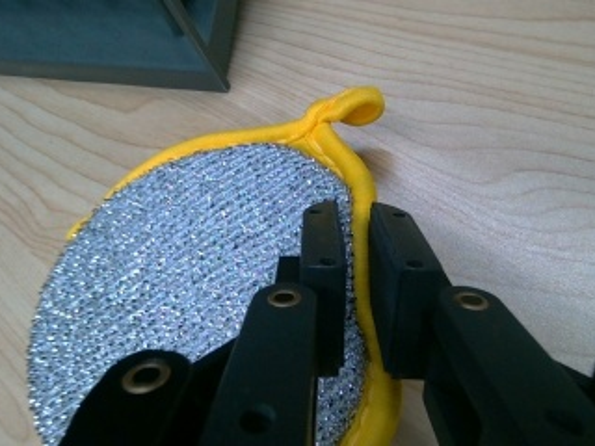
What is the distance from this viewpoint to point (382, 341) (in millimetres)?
85

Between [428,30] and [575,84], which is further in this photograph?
[428,30]

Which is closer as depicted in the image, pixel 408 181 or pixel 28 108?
pixel 408 181

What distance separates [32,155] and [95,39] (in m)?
0.062

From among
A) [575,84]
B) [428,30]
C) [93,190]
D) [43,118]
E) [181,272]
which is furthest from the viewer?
[43,118]

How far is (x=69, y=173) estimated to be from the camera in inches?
7.26

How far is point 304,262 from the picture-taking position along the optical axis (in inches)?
3.09

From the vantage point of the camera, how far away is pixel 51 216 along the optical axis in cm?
17.9

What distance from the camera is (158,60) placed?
172 mm

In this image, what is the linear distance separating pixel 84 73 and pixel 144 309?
147 millimetres

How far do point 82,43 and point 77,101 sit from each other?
0.090ft

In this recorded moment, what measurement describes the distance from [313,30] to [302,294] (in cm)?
13.7

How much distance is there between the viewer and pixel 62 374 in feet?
0.313

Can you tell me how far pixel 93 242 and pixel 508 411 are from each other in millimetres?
104

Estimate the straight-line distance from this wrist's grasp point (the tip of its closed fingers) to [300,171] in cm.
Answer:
2.6

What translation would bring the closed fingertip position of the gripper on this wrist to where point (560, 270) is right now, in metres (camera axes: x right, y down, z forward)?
(0.061, 0.007, 0.001)

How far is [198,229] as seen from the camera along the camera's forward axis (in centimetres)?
10.9

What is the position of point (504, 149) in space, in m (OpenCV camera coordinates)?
(0.069, -0.024, 0.129)

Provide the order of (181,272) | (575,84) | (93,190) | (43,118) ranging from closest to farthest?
(181,272)
(575,84)
(93,190)
(43,118)

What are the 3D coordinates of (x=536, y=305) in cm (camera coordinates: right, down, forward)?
(6.8, 2.4, 11.1)

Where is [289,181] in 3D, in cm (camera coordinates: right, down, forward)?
(-0.2, -1.2, 11.5)

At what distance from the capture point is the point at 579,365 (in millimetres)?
103

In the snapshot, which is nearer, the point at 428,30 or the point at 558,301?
the point at 558,301

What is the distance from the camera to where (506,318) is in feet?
0.216

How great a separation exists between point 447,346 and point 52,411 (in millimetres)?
87

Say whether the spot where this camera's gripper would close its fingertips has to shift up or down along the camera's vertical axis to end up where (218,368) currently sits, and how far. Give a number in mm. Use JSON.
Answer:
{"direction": "down", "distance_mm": 18}

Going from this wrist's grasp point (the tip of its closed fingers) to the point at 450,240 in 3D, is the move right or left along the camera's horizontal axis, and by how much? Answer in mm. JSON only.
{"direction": "right", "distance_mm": 33}
